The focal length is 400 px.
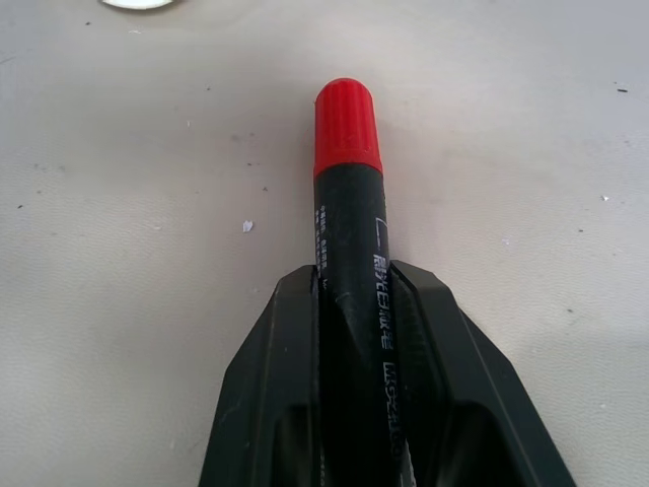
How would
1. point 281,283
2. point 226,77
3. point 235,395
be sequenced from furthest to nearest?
1. point 226,77
2. point 281,283
3. point 235,395

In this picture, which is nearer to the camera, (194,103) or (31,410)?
(31,410)

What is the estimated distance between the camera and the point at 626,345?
97 mm

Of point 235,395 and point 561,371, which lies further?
point 561,371

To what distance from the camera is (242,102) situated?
12.4 centimetres

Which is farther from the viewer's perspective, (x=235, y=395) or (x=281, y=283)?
(x=281, y=283)

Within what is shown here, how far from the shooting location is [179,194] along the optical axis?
0.111 meters

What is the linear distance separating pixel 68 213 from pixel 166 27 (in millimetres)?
72

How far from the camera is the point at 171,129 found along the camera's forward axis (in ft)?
0.391

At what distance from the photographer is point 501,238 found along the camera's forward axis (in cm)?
10.8

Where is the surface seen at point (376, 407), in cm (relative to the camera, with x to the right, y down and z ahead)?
(1.0, 3.0, 7.4)

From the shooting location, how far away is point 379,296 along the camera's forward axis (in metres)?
0.083

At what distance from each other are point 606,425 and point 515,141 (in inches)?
3.09

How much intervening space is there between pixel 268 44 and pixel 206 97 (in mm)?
29

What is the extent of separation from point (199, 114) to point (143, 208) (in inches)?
1.35

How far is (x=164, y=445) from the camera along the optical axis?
8.6 centimetres

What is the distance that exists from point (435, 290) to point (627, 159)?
9.1 cm

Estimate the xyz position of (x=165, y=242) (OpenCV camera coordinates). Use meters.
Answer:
(-0.041, 0.000, 0.105)

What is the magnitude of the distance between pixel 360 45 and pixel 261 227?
0.242ft

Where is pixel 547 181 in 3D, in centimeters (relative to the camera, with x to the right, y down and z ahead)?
(6.5, -1.8, 11.6)

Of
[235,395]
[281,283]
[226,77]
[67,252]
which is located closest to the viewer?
[235,395]

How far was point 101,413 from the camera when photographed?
0.290 feet

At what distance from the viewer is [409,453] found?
72 mm
